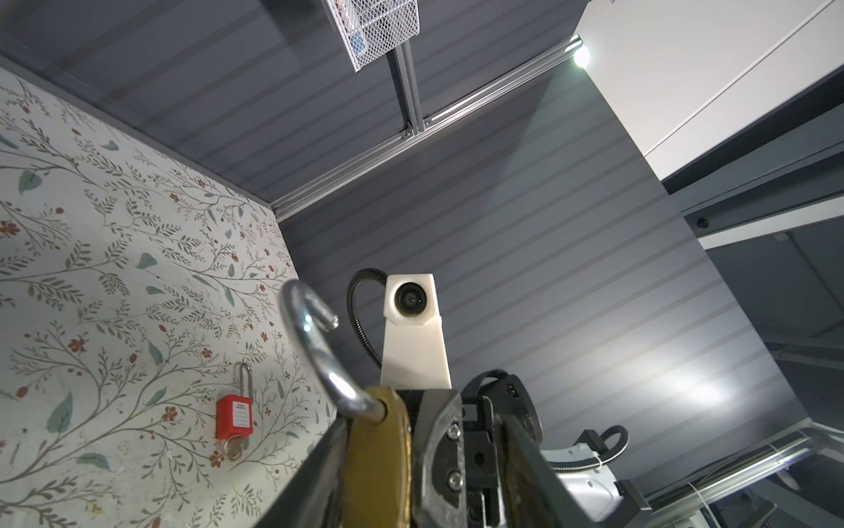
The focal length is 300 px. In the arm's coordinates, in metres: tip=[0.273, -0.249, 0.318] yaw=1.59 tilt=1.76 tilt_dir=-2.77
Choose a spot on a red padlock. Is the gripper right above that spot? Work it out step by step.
Red padlock: at (234, 416)
Where the gripper would land: (410, 441)
Offset right in the picture ≈ 0.015 m (as if seen from straight overhead; perspective puts the point's pixel left of the landing spot)
Offset up in the picture ≈ 0.277 m
Picture right, in the arm's axes = (cos(yaw), sin(yaw)) = (cos(1.59), sin(1.59)) = (-0.019, 1.000)
Picture up, in the arm's axes = (-sin(yaw), cos(yaw)) = (-1.000, -0.019)
Move = offset right × picture right + offset up × picture up = 0.015 × (-0.019, 1.000) + 0.277 × (-1.000, -0.019) = (-0.277, 0.010) m
New position = tip + move = (0.273, -0.249) + (-0.277, 0.010) = (-0.004, -0.239) m
Length of the move = √((-0.277)² + 0.010²) = 0.277 m
Lined up (within 0.02 m)? 0.277 ≥ 0.02, so no
